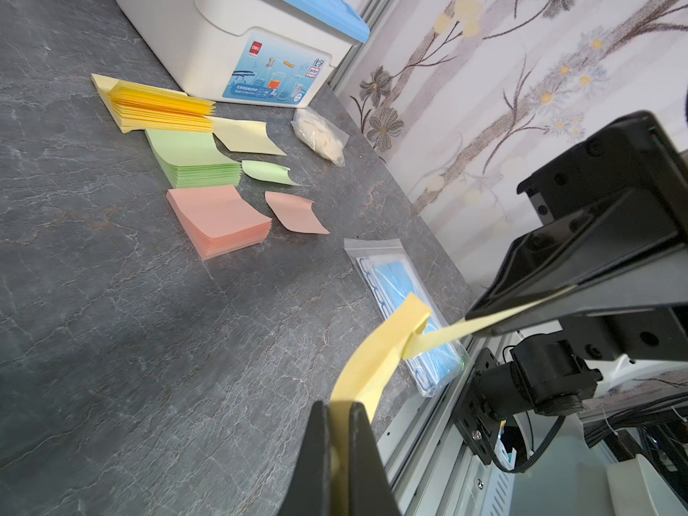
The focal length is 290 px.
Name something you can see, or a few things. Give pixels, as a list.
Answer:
- thin yellow paper (371,366)

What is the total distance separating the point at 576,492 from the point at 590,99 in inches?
26.12

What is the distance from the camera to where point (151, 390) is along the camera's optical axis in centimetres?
20.2

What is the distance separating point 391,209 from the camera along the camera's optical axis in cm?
62.2

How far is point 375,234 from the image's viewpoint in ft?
1.708

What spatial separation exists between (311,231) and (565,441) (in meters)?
0.616

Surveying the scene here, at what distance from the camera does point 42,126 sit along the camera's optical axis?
24.7 cm

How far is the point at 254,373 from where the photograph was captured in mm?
256

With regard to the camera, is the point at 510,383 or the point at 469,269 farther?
the point at 469,269

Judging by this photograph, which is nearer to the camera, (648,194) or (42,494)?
(648,194)

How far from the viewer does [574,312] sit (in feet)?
0.373

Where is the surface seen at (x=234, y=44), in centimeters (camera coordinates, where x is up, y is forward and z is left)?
(25.2, 35.8, 13.9)

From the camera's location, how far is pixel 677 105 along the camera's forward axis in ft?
1.632

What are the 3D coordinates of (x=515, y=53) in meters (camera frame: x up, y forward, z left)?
(0.404, 0.608, -0.360)

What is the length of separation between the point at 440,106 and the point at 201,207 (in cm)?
64.1

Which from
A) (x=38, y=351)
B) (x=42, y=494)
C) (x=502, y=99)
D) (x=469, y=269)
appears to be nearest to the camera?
(x=42, y=494)

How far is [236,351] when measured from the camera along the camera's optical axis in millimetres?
256

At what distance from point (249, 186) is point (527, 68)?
622 mm
